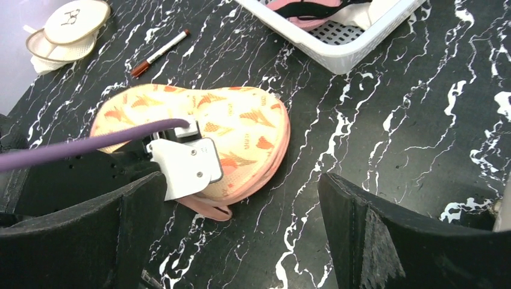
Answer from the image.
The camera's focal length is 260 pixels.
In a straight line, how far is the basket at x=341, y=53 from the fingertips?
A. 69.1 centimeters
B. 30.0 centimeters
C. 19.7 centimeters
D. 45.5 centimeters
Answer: C.
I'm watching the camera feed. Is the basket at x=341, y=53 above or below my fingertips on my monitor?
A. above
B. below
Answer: A.
